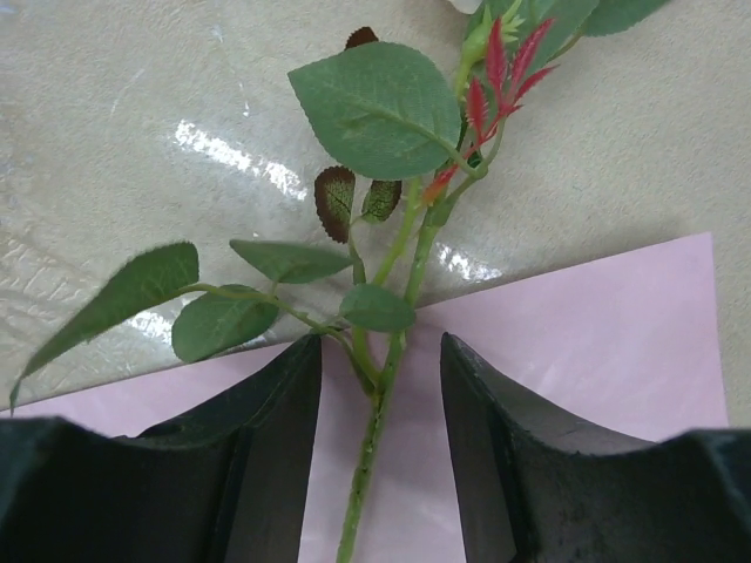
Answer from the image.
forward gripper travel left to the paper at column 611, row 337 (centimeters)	0.7
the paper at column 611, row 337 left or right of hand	right
